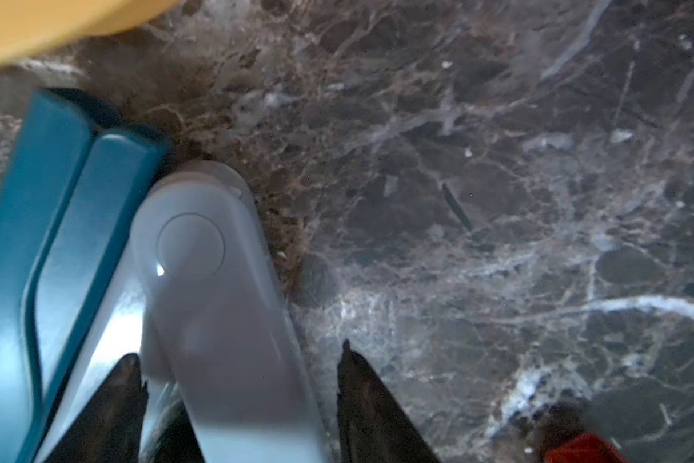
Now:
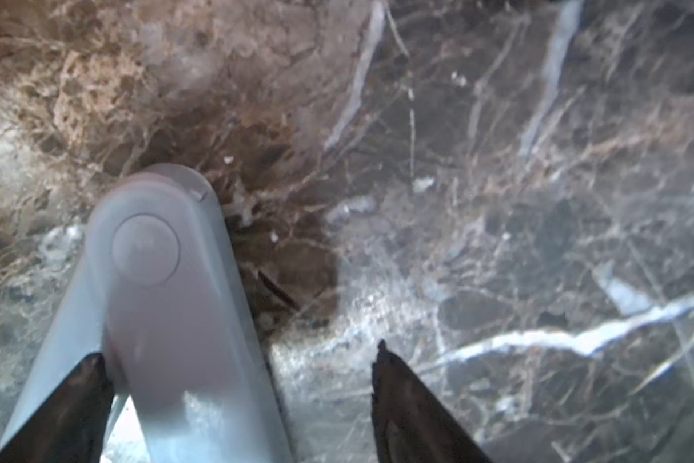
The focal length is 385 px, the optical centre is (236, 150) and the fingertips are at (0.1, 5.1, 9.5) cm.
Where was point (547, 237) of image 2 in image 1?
out of view
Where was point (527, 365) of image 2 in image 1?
[661, 328]
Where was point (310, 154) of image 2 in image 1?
[526, 79]
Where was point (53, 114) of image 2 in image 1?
out of view
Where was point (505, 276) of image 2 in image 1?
[667, 241]
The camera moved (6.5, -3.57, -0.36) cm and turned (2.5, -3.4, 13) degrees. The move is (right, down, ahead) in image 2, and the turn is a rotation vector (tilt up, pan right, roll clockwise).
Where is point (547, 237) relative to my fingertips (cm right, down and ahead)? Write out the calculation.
Match in image 1: out of view, so can't triangulate
Depth ≈ 11.4 cm
Right of the camera ≈ 9.2 cm
Down from the camera ≈ 2.4 cm
Offset = (right, down, depth) − fingertips = (9.2, 2.4, 11.4) − (0.1, 5.1, 9.5) = (9.1, -2.7, 1.9) cm
Would the fingertips close on that exact spot? no
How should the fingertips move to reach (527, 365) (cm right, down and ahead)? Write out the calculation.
Match in image 1: (661, 328)
Lens distortion: small
With the camera's turn undone = (661, 328) rotated by (-2.5, 3.4, -13) degrees = (758, 250)
Disparity in x = 758 − 527 = 231 px
Pixels from centre = 758 − 236 = 522 px
Depth = (focal length × move right − pixels from centre × move ahead) / disparity = (385 × 6.5 − 522 × (-0.36)) / 231 = (2502.5 − (-187.92)) / 231 = 2690.42 / 231 = 11.6 cm
Right of the camera ≈ 8.8 cm
Down from the camera ≈ 6.0 cm
Offset = (right, down, depth) − fingertips = (8.8, 6.0, 11.6) − (0.1, 5.1, 9.5) = (8.7, 0.9, 2.1) cm
Would the fingertips close on that exact spot? no
